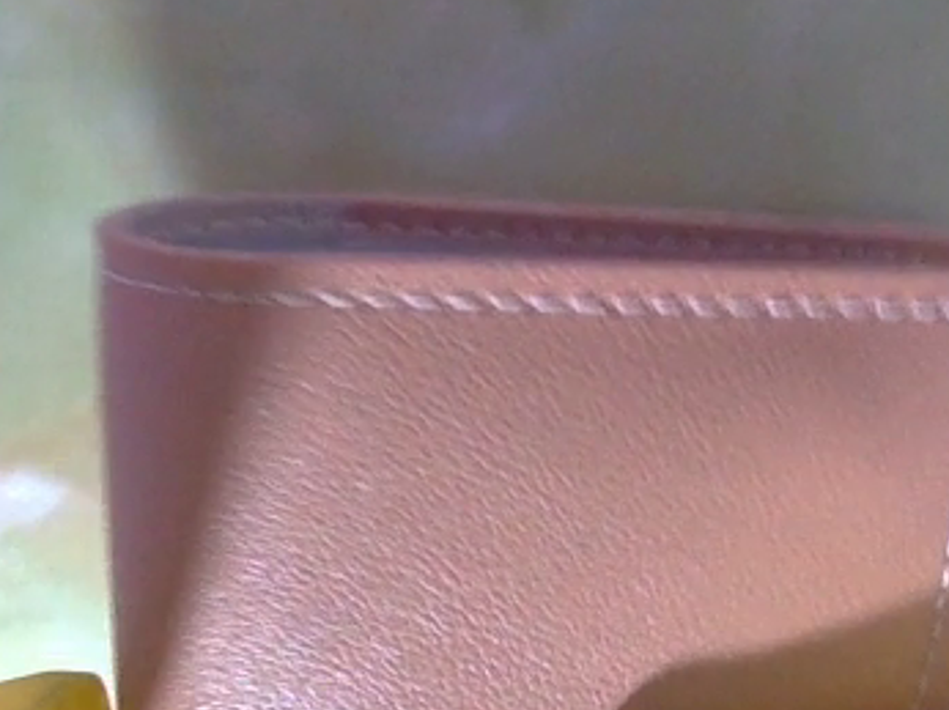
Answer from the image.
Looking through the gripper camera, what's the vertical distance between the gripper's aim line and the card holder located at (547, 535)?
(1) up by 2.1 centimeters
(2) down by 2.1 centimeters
(1)
